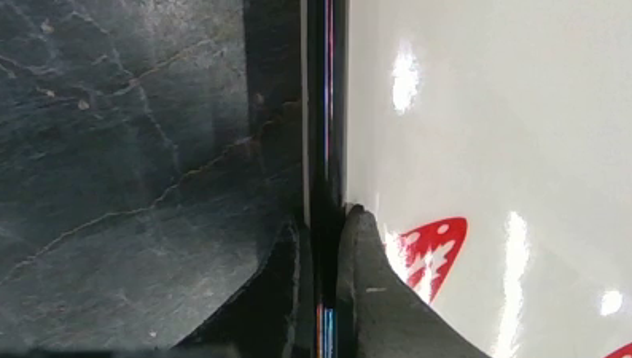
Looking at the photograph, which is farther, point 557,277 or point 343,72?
point 557,277

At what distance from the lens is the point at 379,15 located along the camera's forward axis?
136 mm

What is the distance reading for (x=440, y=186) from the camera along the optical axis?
16.7 centimetres

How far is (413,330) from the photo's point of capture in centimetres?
8.9

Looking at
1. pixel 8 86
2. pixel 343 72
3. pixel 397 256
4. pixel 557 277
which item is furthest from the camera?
pixel 557 277

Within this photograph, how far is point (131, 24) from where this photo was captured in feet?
0.384

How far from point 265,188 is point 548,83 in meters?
0.077

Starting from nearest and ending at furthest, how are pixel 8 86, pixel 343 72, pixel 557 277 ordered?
pixel 8 86 → pixel 343 72 → pixel 557 277

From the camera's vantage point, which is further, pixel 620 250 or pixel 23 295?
pixel 620 250

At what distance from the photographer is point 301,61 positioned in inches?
5.34

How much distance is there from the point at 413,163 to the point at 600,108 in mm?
62

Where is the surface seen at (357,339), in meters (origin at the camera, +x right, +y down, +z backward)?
(0.005, 0.020, -0.087)

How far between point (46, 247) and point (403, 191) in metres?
0.078

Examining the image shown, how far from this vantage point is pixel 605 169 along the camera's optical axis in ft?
0.645

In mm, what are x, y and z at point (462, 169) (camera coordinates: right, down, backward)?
(36, -2, -168)

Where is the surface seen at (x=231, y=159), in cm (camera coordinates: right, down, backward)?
(-1.7, -0.4, -13.9)

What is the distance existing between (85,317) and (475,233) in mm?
98

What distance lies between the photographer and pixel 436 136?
6.23 inches

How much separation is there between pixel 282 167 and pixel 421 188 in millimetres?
37

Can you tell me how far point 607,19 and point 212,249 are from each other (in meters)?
0.112

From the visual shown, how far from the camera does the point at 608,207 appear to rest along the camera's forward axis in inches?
8.12

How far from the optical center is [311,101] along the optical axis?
13.4cm

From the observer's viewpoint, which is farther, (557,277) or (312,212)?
(557,277)
